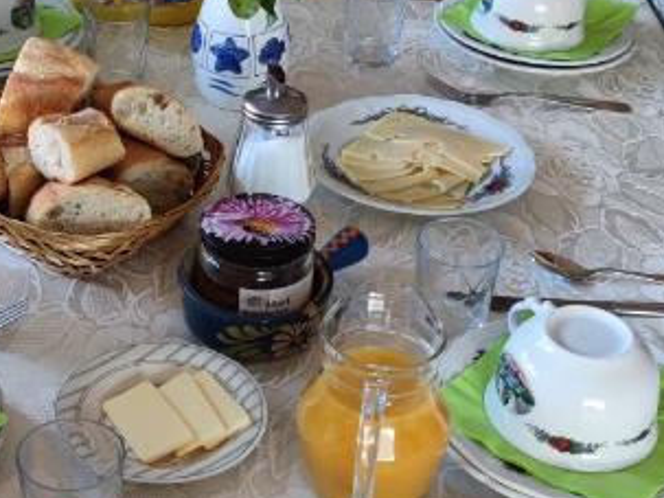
the plate of sliced cheese at pixel column 419, row 156 span (meters): 0.19
depth order the glass pitcher of orange juice at pixel column 375, row 406 vs the plate of sliced cheese at pixel column 419, row 156 - farther: plate of sliced cheese
the plate of sliced cheese at pixel column 419, row 156 to the glass pitcher of orange juice at pixel column 375, row 406 straight line (meters): 0.47
